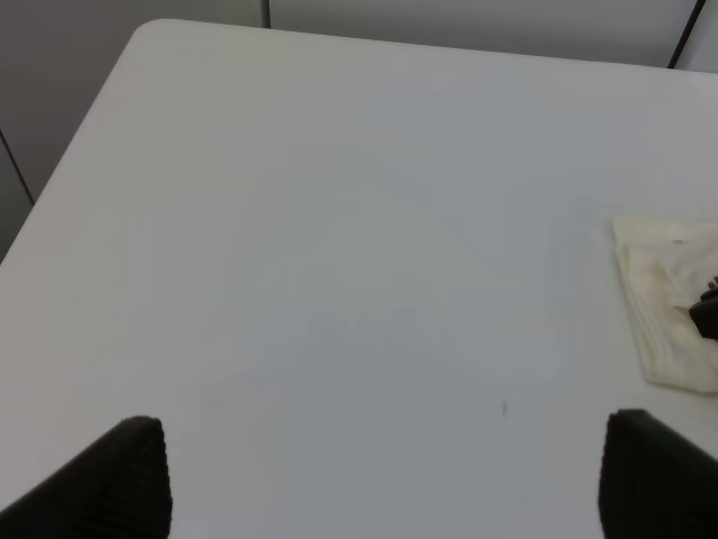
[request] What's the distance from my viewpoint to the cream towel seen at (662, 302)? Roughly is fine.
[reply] Approximately 17 in.
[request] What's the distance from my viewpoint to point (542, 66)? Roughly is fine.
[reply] Approximately 24 in.
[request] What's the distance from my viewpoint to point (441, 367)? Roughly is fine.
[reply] Approximately 16 in.
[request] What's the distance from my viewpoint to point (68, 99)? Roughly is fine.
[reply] Approximately 29 in.
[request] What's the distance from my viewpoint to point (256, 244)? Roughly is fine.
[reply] Approximately 18 in.
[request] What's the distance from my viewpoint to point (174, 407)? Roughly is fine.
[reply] Approximately 14 in.
